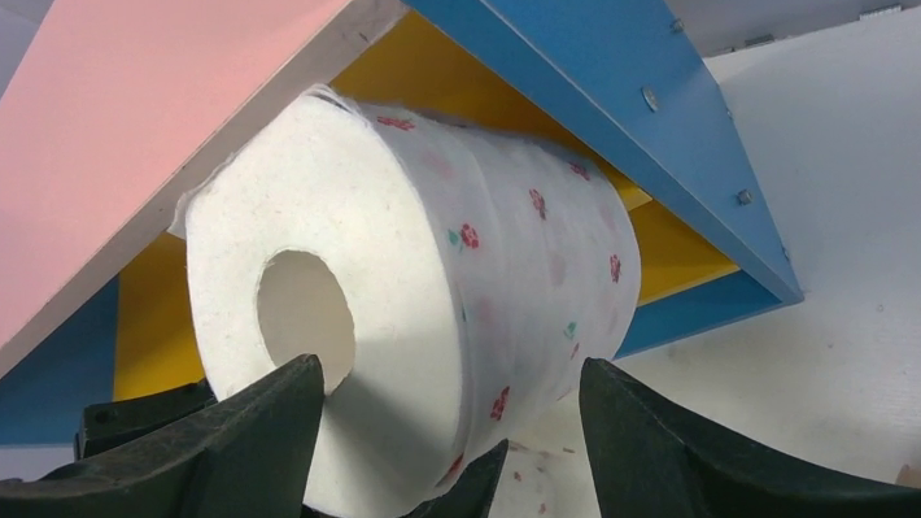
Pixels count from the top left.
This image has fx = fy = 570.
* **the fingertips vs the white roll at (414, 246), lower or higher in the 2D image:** Lower
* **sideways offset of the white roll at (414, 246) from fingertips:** Left by 0.7 centimeters
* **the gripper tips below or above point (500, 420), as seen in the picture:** Above
